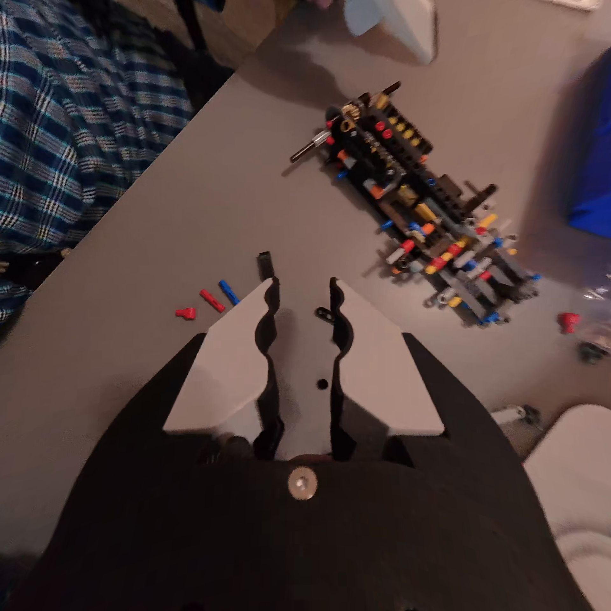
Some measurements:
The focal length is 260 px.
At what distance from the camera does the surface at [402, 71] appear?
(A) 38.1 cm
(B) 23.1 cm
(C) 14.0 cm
(B) 23.1 cm
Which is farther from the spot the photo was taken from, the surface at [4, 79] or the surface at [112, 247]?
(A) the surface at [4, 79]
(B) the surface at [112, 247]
(B) the surface at [112, 247]
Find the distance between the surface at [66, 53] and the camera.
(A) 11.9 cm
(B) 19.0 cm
(B) 19.0 cm
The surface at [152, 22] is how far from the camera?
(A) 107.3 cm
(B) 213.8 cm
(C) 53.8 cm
(A) 107.3 cm
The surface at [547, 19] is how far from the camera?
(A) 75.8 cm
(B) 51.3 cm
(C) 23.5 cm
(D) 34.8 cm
(C) 23.5 cm
